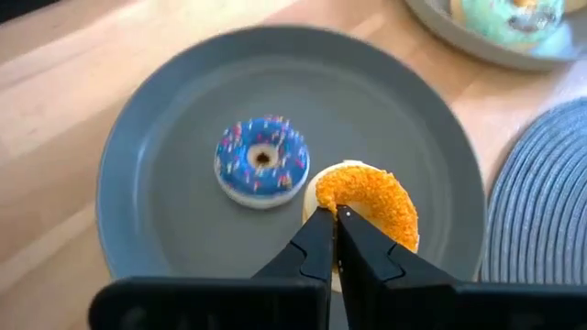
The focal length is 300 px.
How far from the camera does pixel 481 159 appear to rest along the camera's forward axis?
0.645 ft

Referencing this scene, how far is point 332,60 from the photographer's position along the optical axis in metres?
0.202

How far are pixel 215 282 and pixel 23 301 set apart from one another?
0.152m

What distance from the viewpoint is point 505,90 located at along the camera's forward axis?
22.8cm

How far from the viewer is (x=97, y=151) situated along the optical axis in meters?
0.161

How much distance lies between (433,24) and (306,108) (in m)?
0.126

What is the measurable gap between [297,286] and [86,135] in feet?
0.582

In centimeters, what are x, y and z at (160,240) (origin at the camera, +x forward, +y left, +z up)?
(14.1, 6.5, -3.5)

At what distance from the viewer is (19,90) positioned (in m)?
0.169

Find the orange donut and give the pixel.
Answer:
[368,202]

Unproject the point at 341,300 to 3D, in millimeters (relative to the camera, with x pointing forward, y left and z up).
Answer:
(142, -22, -63)

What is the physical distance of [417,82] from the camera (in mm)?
188

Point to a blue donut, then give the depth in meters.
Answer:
[263,160], 0.152 meters

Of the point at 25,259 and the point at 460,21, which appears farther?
the point at 460,21

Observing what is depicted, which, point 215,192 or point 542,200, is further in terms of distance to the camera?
point 542,200

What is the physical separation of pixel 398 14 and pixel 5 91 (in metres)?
0.277

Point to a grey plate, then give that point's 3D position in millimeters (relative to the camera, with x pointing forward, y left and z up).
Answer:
[165, 146], at (160, 71, 12)

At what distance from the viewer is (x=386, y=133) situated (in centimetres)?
19.0

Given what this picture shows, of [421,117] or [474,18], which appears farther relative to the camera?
[474,18]

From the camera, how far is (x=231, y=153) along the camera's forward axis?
0.486 ft
